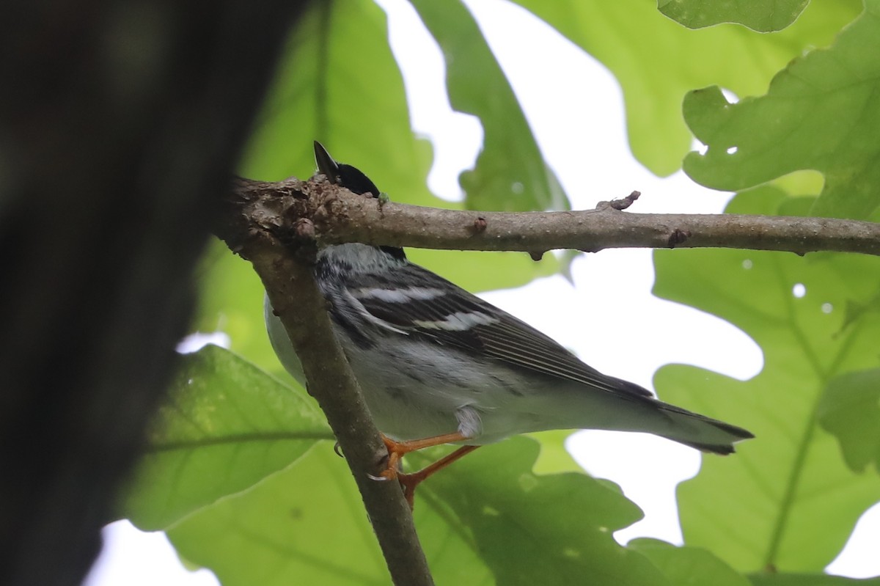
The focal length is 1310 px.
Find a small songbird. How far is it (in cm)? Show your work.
Location: (466, 360)
Endpoints: (268, 304), (730, 452)
Span in pixels = sqrt((730 - 268)**2 + (452 - 304)**2) = 485 px
Actual span ~ 10.6 cm
Depth = focal length * actual span / span in pixels = 1310 * 10.6 / 485 = 28.6 cm
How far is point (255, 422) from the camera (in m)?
0.252
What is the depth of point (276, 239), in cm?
20.2
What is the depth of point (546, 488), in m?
0.254
